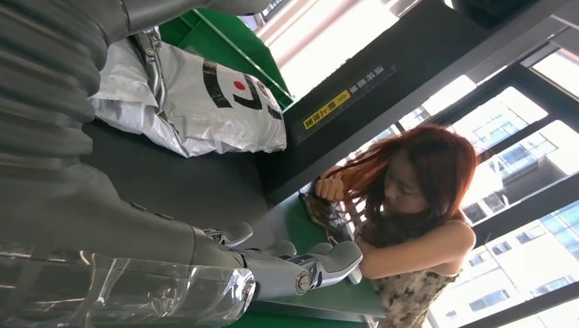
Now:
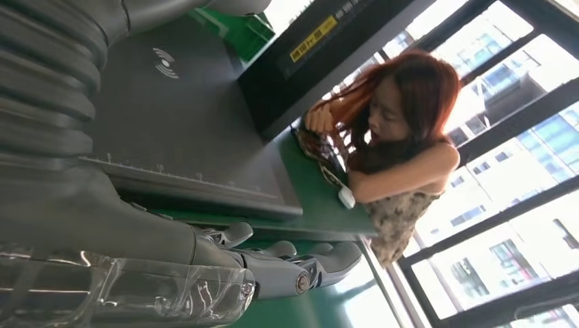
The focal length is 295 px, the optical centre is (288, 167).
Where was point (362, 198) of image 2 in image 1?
[370, 273]
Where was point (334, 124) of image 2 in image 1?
[346, 191]
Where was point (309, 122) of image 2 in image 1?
[320, 189]
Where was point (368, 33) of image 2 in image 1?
[384, 107]
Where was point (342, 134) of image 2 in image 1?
[355, 200]
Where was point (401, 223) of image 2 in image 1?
[412, 304]
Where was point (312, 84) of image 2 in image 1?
[322, 152]
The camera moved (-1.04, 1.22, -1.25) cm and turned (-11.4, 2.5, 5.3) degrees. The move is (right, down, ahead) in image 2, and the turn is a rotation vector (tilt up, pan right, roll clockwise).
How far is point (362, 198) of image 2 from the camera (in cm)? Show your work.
In image 1: (370, 273)
Lens distortion: small
Without the rotation = (370, 273) rotated by (11.4, -2.5, -5.3) degrees = (359, 203)
Shift in y = 203 - 198 = 5 px, too small to triangulate
Estimated depth ≈ 76.2 cm
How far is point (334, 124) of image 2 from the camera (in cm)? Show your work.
In image 1: (346, 191)
Lens distortion: small
Without the rotation = (346, 191) rotated by (11.4, -2.5, -5.3) degrees = (332, 127)
Shift in y = 127 - 124 = 3 px, too small to triangulate
Estimated depth ≈ 84.4 cm
